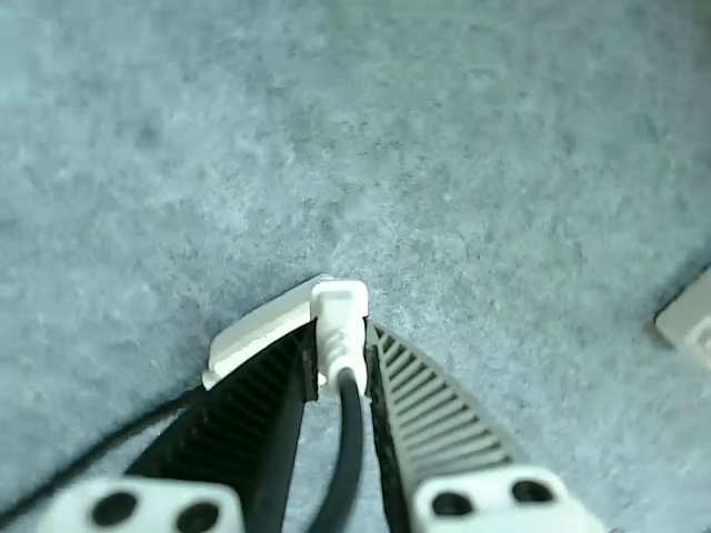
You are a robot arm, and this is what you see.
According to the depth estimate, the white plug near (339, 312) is 0.13 m from the camera.
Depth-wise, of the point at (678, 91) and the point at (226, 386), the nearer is the point at (226, 386).
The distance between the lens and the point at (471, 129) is 0.18 m.
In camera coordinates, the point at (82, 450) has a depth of 0.18 m.
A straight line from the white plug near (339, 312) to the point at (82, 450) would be 0.12 m long.
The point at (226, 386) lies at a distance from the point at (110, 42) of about 0.11 m.
